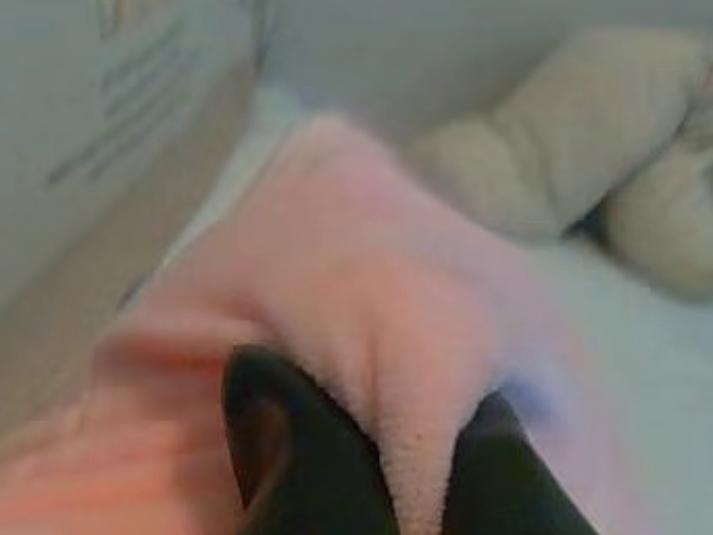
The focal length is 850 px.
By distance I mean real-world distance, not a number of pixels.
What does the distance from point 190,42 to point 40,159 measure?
12.32 inches

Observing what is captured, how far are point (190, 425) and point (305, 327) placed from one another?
0.034 m

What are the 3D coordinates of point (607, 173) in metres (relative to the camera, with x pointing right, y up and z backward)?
(0.310, 0.115, -1.077)

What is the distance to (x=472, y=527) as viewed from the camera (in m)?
0.067

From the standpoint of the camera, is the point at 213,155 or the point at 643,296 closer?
the point at 213,155

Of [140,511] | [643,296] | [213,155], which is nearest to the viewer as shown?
[140,511]

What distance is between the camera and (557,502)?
0.069 meters

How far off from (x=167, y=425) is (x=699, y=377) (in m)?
0.889

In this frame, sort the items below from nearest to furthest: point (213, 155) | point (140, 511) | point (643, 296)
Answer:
point (140, 511) < point (213, 155) < point (643, 296)

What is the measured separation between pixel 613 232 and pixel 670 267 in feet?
0.281

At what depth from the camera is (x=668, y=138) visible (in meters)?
1.075

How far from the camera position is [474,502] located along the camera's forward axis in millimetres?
69

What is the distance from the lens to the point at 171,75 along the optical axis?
2.227 ft

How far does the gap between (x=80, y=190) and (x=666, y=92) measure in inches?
30.48

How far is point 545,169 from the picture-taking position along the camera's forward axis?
1063mm

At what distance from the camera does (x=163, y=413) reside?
0.422 feet

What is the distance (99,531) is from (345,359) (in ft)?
0.143

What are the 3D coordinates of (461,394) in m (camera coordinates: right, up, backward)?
(0.010, -0.012, -0.082)

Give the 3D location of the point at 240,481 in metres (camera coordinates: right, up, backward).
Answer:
(-0.012, -0.022, -0.085)

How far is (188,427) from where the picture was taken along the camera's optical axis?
12.4 centimetres

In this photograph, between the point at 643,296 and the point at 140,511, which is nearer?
the point at 140,511

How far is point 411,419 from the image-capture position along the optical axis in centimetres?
7.8
